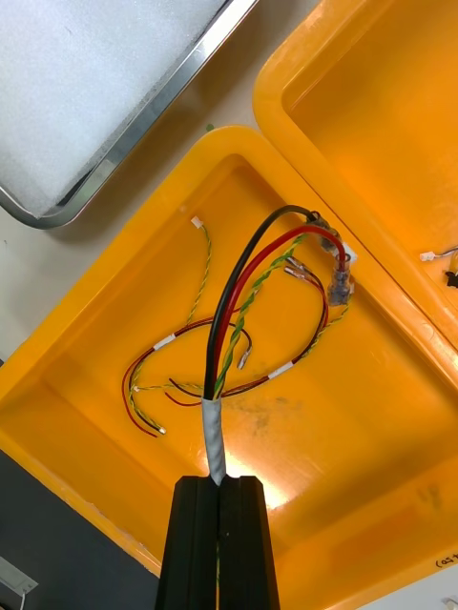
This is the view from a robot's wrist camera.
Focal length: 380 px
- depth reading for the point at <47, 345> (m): 0.260
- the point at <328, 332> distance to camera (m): 0.298
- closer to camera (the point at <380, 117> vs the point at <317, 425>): point at <380, 117>
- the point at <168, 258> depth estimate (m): 0.295
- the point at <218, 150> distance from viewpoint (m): 0.203
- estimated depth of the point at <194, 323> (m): 0.307
